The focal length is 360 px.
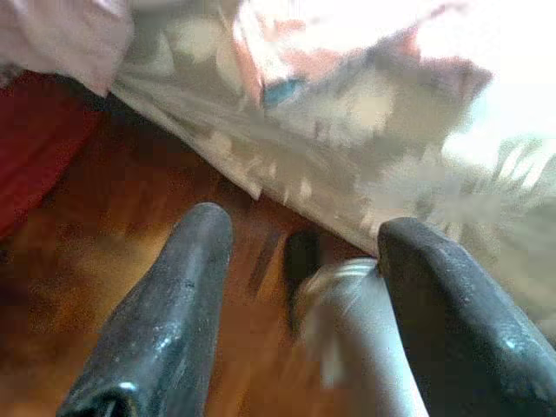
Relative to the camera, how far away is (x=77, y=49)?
0.774ft

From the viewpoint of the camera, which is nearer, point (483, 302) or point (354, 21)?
point (483, 302)

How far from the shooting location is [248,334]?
64.1 cm

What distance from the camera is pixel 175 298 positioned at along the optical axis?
60 mm

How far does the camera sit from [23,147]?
52.2 centimetres

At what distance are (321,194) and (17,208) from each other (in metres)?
0.521

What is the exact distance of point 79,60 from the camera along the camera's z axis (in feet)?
0.805

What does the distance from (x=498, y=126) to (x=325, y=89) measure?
5.35 inches

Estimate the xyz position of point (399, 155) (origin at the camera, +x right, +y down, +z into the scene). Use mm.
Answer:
(96, -44, 293)

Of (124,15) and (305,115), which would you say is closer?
(124,15)

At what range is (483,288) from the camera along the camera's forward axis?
0.209 feet

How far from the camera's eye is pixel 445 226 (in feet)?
1.232

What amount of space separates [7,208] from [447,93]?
2.137 ft

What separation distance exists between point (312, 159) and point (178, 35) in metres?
0.159

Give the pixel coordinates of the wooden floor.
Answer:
[103, 261]

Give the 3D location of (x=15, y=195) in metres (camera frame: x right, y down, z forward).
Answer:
(-0.434, -0.020, 0.561)

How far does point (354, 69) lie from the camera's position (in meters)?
0.237
